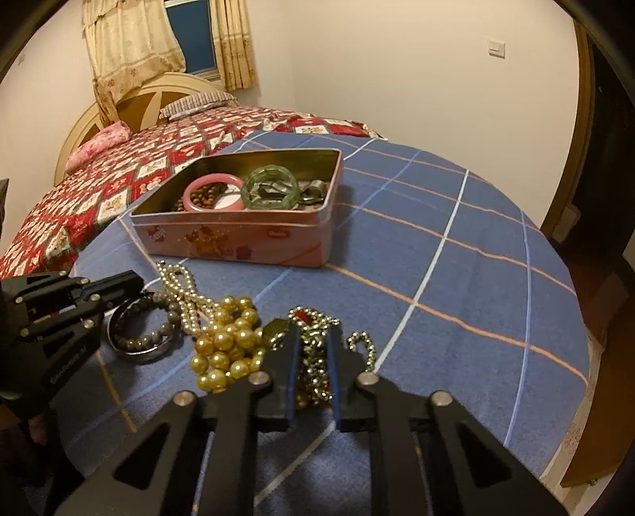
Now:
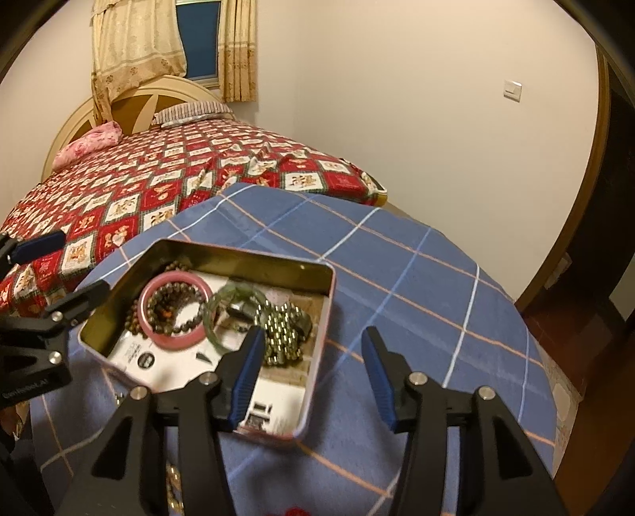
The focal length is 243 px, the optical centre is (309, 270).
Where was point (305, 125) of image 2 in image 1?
[308, 105]
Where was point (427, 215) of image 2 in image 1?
hidden
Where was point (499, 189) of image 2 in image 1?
[498, 141]
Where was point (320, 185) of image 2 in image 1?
[327, 132]
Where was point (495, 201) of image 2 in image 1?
[495, 153]
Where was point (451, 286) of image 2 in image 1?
[443, 178]
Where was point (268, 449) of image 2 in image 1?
[297, 268]
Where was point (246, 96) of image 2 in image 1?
[247, 83]
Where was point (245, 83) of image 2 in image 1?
[245, 71]
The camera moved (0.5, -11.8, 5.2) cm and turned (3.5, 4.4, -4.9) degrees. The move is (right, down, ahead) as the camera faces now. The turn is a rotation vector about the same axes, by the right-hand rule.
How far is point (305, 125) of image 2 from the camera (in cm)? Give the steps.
Match in image 1: (308, 105)
Lens distortion: too large to triangulate
Depth by eye ≈ 205.8 cm
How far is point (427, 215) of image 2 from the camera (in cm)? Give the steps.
Match in image 1: hidden, so can't triangulate
Depth by eye ≈ 133.4 cm
